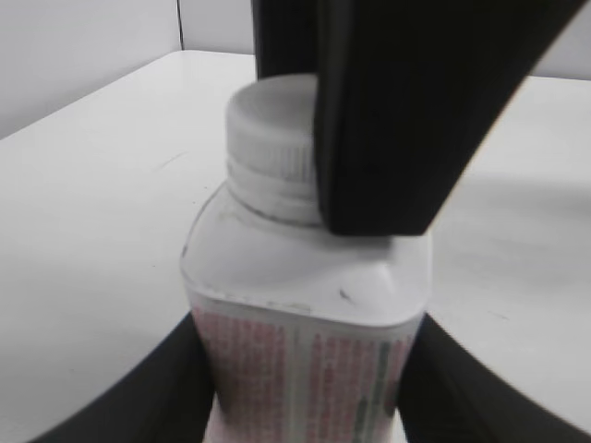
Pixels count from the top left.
Q: am i right that the cap @ x=269, y=138 is further from camera than the point at x=30, y=397
A: no
Q: Please report the distance between the lens and the point at x=79, y=89. [m]
A: approx. 0.490 metres
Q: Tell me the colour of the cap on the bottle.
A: The cap is white.
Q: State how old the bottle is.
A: The photo can't show how old the bottle is.
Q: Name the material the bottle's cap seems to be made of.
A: Probably plastic
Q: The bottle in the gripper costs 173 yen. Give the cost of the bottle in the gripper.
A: 173 yen
